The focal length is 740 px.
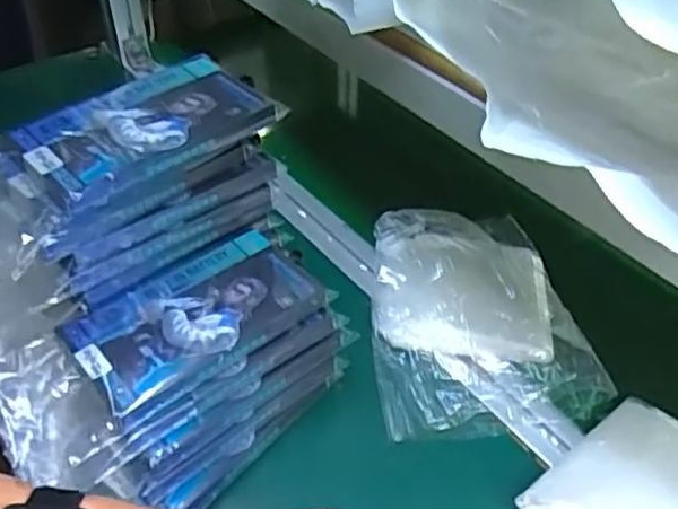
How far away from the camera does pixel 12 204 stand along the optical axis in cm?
52.0

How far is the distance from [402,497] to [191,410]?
0.161 m

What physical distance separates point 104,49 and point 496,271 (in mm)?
700

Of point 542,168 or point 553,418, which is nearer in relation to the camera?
point 542,168

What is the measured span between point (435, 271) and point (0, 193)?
0.348m

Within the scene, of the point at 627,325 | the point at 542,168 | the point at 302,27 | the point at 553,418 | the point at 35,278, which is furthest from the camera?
the point at 627,325

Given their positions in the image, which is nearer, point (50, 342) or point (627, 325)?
point (50, 342)

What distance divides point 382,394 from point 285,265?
128 millimetres

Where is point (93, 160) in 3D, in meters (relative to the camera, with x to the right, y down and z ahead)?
(-0.166, -0.064, 0.505)

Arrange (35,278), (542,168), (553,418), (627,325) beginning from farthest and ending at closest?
1. (627,325)
2. (553,418)
3. (35,278)
4. (542,168)

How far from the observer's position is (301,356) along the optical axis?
54.9cm

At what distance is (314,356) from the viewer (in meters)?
0.559

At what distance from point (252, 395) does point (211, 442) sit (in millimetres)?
42

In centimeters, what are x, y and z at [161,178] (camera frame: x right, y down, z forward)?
(-13.0, -5.5, 54.3)

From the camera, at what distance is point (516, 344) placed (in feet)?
1.975

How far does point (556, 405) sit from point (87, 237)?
1.208 feet

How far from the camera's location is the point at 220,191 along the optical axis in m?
0.575

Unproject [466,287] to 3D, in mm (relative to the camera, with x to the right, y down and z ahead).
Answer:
(109, 28, 627)

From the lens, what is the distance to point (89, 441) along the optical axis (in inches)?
18.32

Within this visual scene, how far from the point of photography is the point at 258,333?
0.522 metres

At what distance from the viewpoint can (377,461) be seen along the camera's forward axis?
54.7 cm

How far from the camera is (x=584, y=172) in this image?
15.07 inches

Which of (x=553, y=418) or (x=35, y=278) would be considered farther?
(x=553, y=418)
